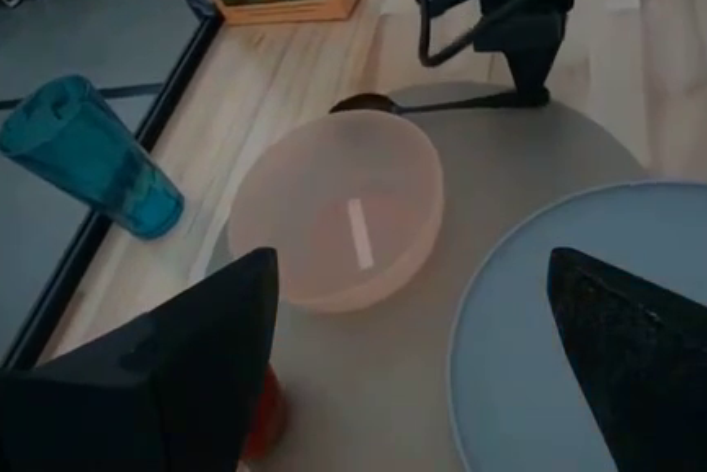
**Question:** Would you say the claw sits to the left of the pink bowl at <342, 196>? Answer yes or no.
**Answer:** No.

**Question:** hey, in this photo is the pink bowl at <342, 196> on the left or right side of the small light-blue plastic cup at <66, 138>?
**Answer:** right

